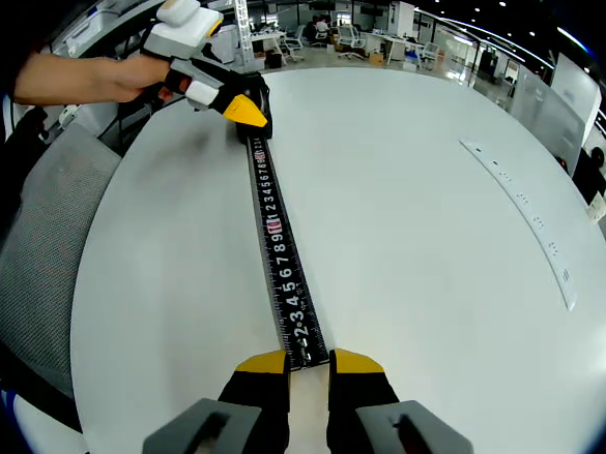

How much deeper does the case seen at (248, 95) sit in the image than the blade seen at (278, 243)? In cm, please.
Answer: 6.9 centimetres.
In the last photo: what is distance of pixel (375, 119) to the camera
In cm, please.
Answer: 28.4 centimetres.
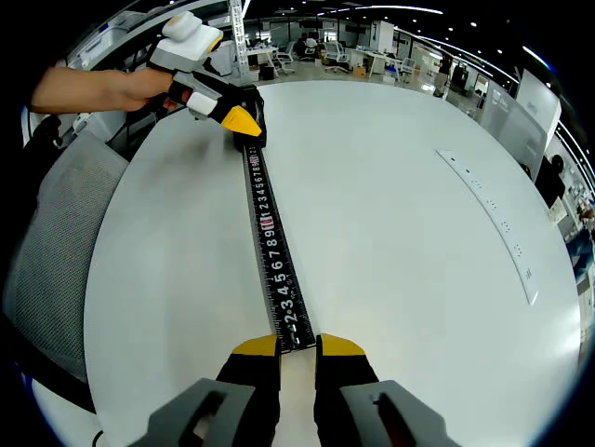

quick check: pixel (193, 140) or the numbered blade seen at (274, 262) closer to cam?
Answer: The numbered blade seen at (274, 262).
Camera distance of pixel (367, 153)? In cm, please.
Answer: 22.9 centimetres.
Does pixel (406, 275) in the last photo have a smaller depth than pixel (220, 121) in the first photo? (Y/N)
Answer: Y.
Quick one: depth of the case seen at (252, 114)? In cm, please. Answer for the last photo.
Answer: 21.1 centimetres.
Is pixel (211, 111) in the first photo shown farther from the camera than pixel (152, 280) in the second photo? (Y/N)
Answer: Y.
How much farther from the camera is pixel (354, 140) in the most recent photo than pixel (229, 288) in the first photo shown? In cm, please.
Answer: 10.7 centimetres.
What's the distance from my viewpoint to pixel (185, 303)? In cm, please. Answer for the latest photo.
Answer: 13.5 centimetres.
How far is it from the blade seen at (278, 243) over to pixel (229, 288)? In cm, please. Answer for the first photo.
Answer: 4.8 centimetres.
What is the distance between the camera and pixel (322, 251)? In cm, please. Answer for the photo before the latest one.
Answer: 15.4 centimetres.
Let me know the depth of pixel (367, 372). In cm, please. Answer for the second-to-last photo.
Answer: 7.5 centimetres.
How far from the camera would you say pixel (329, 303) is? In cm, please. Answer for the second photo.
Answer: 13.4 centimetres.
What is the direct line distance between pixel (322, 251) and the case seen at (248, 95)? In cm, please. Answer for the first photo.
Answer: 20.2 centimetres.
